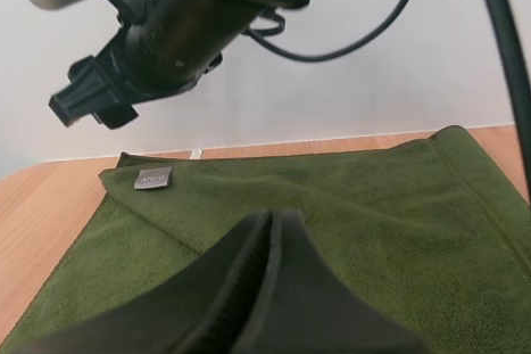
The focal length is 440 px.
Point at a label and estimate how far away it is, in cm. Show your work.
Location: (152, 178)
Endpoints: (136, 180), (170, 176)
Size in pixels = √((170 − 136)² + (180 − 176)²) = 34 px
Real size ≈ 3.3 cm
Depth = focal length × real size ÷ size in pixels = 440 × 3.3 ÷ 34 = 42.7 cm
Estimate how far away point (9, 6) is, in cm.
42.7
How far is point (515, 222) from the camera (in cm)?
34.7
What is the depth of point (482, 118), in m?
0.496
